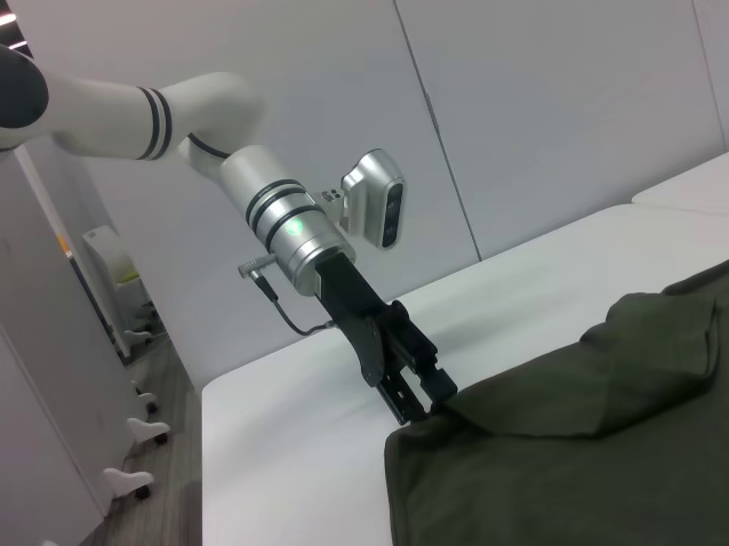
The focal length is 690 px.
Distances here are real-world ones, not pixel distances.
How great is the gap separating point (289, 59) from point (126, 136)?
332 millimetres

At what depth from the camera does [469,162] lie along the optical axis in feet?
2.91

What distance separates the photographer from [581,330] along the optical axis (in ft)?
1.99

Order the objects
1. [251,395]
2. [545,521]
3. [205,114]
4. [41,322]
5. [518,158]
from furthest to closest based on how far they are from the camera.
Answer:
[41,322] > [518,158] > [251,395] > [205,114] > [545,521]

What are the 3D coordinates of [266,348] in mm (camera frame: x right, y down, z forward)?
(-123, 95, 869)

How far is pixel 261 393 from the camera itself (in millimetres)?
755

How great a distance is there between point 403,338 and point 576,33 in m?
0.58

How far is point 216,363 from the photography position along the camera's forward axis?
0.86m

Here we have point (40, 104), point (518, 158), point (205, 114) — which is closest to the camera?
point (40, 104)

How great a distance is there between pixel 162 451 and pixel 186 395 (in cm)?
48.1

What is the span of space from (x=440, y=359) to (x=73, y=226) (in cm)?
315.5

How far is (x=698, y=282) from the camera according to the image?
0.59m

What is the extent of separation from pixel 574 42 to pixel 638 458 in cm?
63.8

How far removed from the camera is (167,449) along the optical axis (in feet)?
7.64

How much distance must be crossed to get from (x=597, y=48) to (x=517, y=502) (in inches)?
26.82

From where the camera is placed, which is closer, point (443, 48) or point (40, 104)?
point (40, 104)

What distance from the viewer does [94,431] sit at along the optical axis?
2009mm

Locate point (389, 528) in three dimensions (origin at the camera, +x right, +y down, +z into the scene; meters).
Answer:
(0.016, 0.162, 0.442)

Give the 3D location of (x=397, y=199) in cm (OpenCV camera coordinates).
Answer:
(2.8, -6.4, 59.6)

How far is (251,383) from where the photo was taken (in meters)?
0.79

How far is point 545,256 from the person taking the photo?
0.83 metres

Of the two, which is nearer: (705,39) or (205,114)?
(205,114)

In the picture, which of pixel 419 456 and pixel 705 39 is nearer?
pixel 419 456
